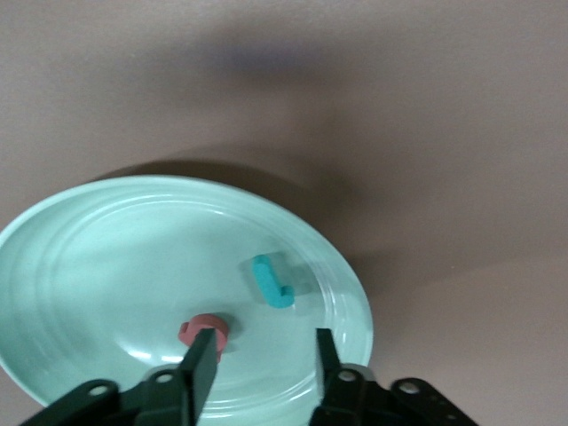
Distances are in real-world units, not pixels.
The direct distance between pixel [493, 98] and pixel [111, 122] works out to 0.165m.
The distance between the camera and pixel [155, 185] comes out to 0.143m.
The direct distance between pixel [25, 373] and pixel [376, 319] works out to 0.199m.
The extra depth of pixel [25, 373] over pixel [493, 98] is 0.040m.
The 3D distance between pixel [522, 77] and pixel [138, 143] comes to 0.167m.
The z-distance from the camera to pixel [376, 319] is 0.206m.
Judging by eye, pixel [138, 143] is 0.152m from the camera.
